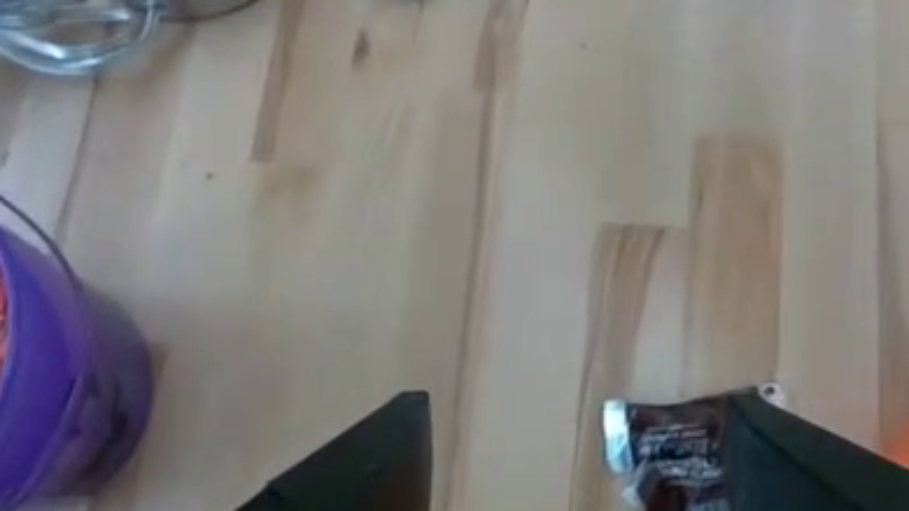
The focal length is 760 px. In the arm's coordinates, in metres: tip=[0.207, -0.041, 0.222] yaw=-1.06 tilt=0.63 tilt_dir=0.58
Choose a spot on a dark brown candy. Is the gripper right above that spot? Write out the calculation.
Dark brown candy: at (674, 446)
Going straight down, the gripper lands at: (560, 483)
Error right in the picture ≈ 0.049 m
Error up in the picture ≈ 0.015 m
Picture right, in the arm's axes = (cos(yaw), sin(yaw)) = (cos(-1.06), sin(-1.06)) = (0.489, -0.872)
Picture up, in the arm's axes = (-sin(yaw), cos(yaw)) = (0.872, 0.489)
Move = error right × picture right + error up × picture up = 0.049 × (0.489, -0.872) + 0.015 × (0.872, 0.489) = (0.037, -0.035) m
New position = tip + move = (0.207, -0.041) + (0.037, -0.035) = (0.244, -0.076) m
Distance to move = √(0.037² + (-0.035)²) = 0.051 m
Lined up (within 0.02 m)? 0.051 ≥ 0.02, so no
